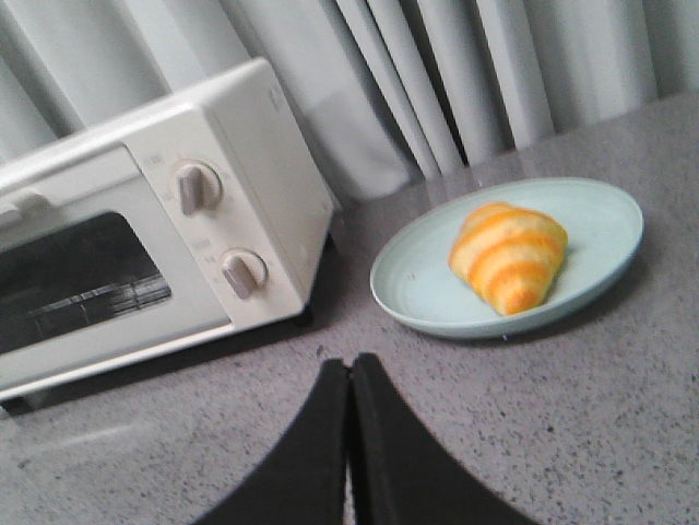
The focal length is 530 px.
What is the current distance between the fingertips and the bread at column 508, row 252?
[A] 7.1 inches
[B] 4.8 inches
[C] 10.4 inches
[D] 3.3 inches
C
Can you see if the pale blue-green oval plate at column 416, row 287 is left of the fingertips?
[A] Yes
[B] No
B
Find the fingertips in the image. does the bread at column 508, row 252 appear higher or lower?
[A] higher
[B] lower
A
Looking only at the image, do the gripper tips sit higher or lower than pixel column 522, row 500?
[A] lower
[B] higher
B
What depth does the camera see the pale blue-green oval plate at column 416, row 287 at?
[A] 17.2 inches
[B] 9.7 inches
A
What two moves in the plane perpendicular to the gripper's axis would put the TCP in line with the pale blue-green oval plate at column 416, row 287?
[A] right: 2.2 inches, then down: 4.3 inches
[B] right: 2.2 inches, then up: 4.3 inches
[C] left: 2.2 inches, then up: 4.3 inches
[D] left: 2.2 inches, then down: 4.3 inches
A
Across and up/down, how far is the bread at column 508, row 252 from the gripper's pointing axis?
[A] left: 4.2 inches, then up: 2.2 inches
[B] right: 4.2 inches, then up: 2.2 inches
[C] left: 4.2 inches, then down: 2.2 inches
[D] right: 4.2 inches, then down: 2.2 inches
D
